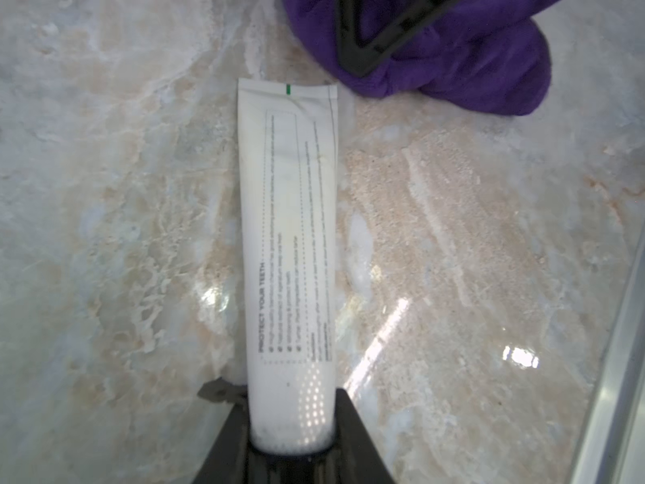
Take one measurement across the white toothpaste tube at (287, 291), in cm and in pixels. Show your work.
Real span ≈ 13.9 cm
Edges: (287, 85), (287, 454)
Apparent span = 454 - 85 = 369 px
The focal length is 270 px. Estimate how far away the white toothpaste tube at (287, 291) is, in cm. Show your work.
Depth = focal length * real span / apparent span = 270 * 13.9 / 369 = 10.2 cm
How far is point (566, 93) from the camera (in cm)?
17.3
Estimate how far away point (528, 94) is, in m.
0.144
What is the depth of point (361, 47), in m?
0.120
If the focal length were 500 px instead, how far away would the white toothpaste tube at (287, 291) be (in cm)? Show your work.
Depth = focal length * real span / apparent span = 500 * 13.9 / 369 = 18.8 cm
